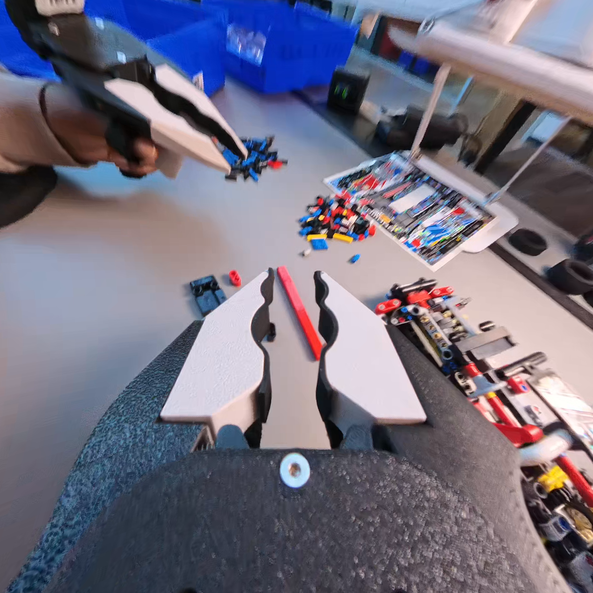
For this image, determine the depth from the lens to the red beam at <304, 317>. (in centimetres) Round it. About 22 cm from the camera.
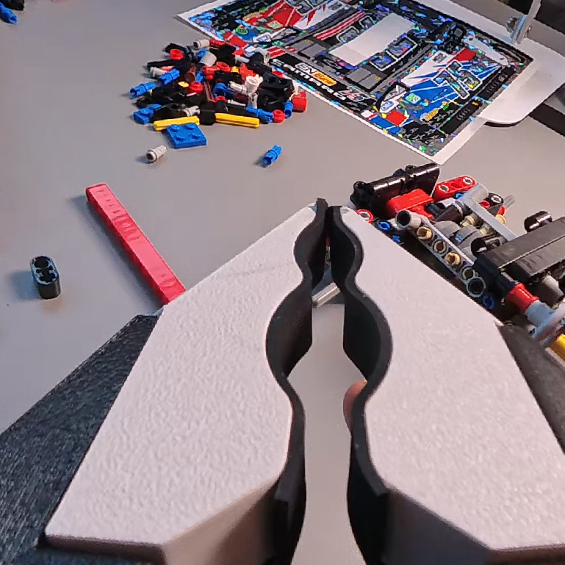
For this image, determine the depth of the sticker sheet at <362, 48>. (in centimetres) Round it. About 40 cm from the camera.
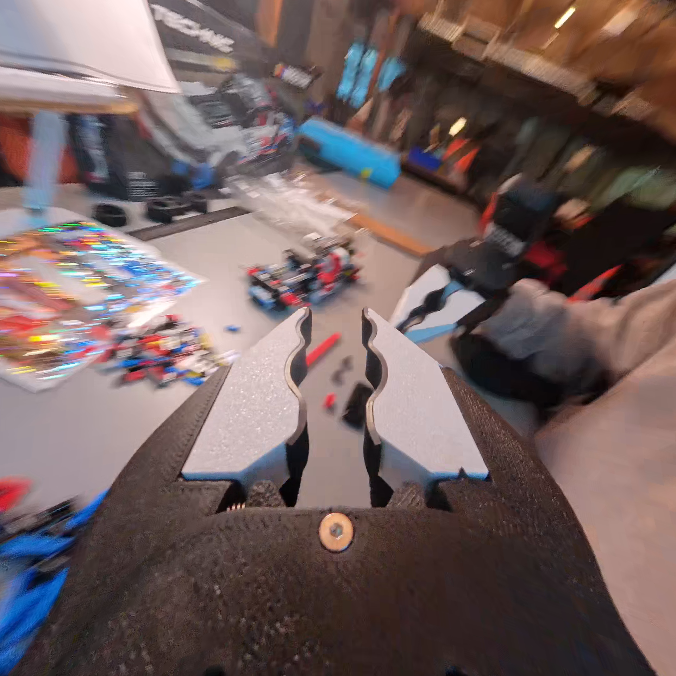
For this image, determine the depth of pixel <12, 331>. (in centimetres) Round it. About 23 cm from the camera.
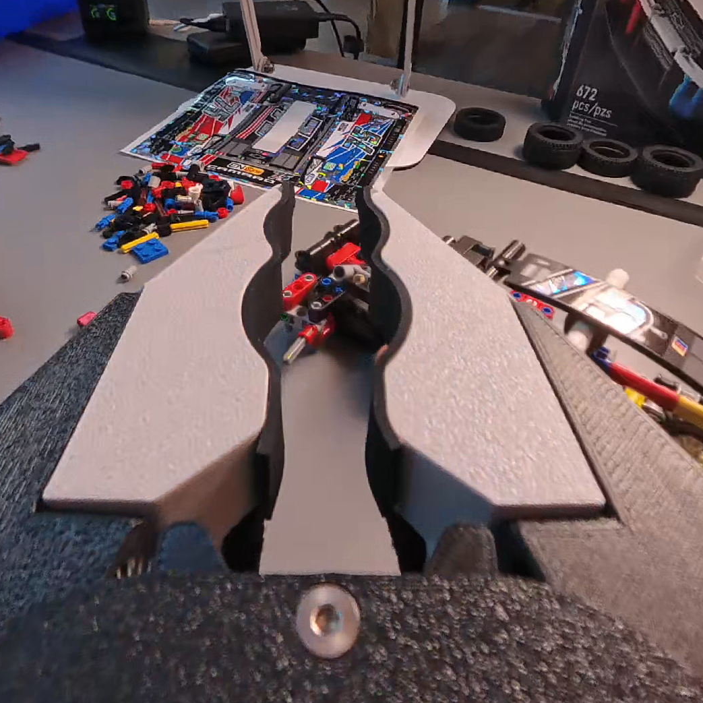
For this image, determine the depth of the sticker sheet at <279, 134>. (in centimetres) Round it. About 42 cm from the camera.
